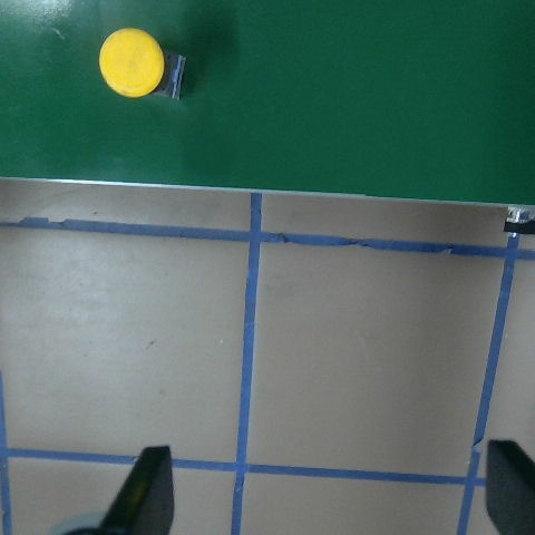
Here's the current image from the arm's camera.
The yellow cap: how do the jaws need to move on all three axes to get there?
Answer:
left 4.4 inches, up 6.7 inches and forward 7.6 inches
